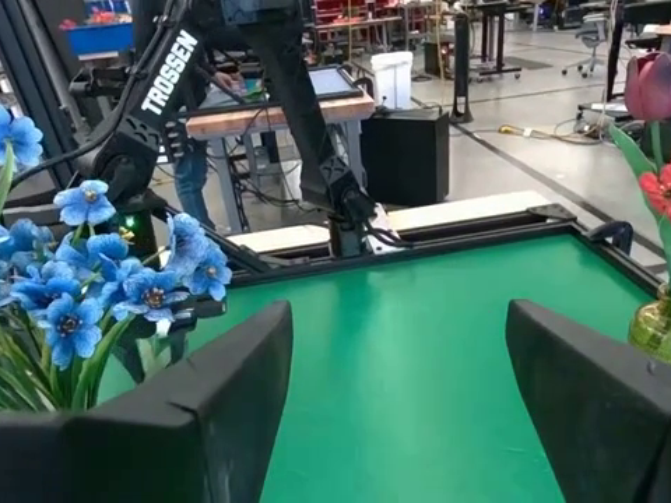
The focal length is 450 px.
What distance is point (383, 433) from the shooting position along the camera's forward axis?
17.52 inches

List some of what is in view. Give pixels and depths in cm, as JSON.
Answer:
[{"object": "dark rosebud", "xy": [656, 84], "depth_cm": 28.4}]

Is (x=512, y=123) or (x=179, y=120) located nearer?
(x=179, y=120)

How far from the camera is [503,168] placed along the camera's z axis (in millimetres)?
3145

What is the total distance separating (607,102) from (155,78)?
13.948 feet

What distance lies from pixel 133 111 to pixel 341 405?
1.195 feet

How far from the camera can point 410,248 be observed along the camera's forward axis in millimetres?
721

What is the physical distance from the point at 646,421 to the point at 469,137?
159.22 inches

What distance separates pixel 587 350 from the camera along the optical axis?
0.246 feet

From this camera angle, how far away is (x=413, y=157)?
263.0cm

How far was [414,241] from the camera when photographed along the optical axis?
76.2 cm

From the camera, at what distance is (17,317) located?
232 millimetres

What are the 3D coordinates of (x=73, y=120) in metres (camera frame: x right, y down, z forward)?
(-0.334, -0.167, 0.585)

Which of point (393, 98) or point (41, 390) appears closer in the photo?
point (41, 390)

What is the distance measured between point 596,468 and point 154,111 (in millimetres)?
475

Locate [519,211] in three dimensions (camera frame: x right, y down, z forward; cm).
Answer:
(32.4, -7.0, 77.9)

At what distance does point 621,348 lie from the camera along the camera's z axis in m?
0.075

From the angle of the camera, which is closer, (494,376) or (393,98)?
(494,376)
